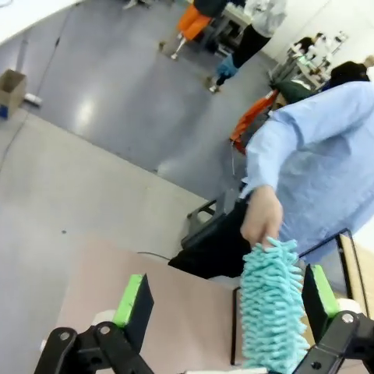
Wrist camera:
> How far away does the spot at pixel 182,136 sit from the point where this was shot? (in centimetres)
About 258.3 centimetres.
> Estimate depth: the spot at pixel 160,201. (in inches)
78.4 inches, roughly.
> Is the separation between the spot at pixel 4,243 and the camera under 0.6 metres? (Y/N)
N
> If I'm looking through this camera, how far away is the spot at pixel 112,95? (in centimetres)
Roughly 240.0 centimetres from the viewpoint.
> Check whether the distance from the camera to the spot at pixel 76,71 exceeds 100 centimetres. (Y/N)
Y
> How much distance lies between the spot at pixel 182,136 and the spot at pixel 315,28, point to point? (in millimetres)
Just about 4101 millimetres.
